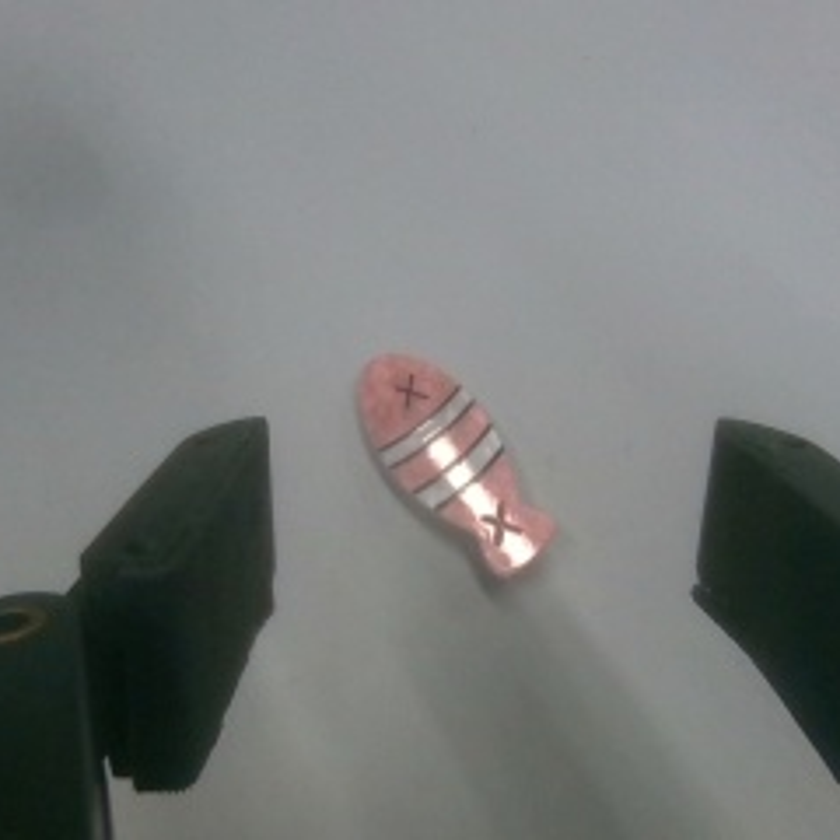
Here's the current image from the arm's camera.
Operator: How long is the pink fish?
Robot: 5.6 cm.
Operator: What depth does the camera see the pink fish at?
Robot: 16.3 cm.
